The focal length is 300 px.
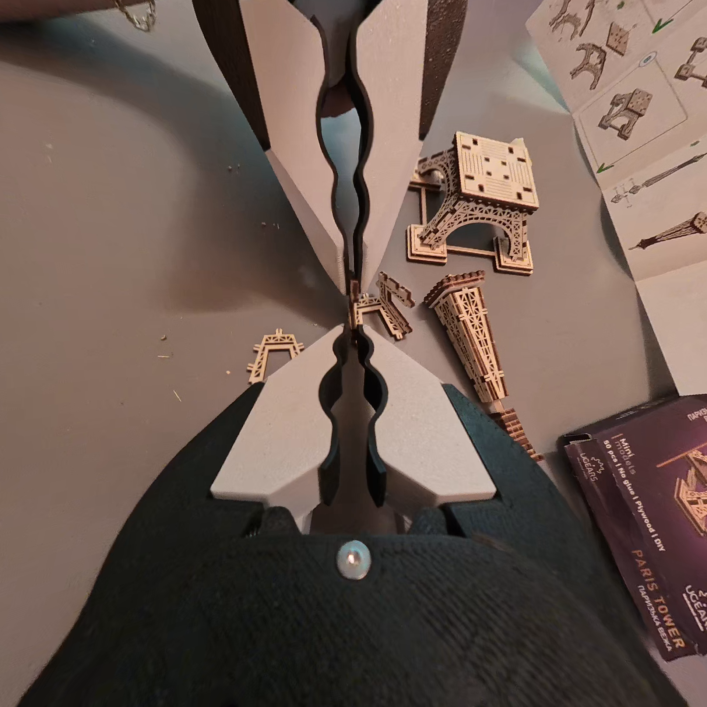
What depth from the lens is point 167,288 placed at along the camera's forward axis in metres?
0.16

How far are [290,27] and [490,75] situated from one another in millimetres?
257

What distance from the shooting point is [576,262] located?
0.672 feet

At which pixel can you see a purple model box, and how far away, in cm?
[650, 555], 13.1 cm

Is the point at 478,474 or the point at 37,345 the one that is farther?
the point at 37,345

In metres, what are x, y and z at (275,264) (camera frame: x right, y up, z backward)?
(-0.045, 0.051, -0.171)

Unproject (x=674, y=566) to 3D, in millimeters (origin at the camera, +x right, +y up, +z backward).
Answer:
(142, -94, -131)

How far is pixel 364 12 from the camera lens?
111 mm

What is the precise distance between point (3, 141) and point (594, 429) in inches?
14.30

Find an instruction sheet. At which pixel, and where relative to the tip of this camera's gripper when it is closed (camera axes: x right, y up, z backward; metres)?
(650, 134), offset (0.211, 0.142, -0.058)

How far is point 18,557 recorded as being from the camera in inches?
4.48

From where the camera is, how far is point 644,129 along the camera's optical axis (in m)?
0.21

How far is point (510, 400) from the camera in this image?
0.541 feet

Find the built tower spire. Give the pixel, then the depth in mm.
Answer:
[470,336], 153 mm

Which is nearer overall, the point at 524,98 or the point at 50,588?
the point at 50,588

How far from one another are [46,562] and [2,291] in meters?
0.13

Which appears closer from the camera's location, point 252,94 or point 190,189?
point 252,94

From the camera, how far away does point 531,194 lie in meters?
0.17

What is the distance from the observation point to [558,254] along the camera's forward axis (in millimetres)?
205

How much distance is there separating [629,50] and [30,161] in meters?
0.41
